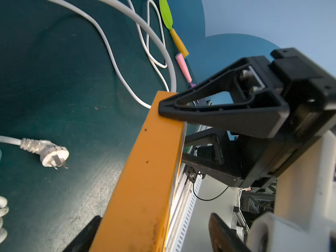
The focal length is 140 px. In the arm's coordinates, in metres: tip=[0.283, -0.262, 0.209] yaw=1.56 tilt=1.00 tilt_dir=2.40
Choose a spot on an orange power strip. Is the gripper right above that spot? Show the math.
Orange power strip: at (142, 174)
Spot straight below the gripper: (69, 188)
Error right in the image ≈ -0.009 m (measured parallel to the ground, though from here the point appears right of the landing spot)
Error up in the image ≈ 0.025 m
Image right, in the arm's axes = (cos(yaw), sin(yaw)) = (cos(1.56), sin(1.56)) = (0.011, 1.000)
Image up, in the arm's axes = (-sin(yaw), cos(yaw)) = (-1.000, 0.011)
Move = error right × image right + error up × image up = -0.009 × (0.011, 1.000) + 0.025 × (-1.000, 0.011) = (-0.025, -0.009) m
New position = tip + move = (0.283, -0.262) + (-0.025, -0.009) = (0.258, -0.271) m
Length of the move = √((-0.025)² + (-0.009)²) = 0.027 m
Lined up (within 0.02 m)? 0.027 ≥ 0.02, so no
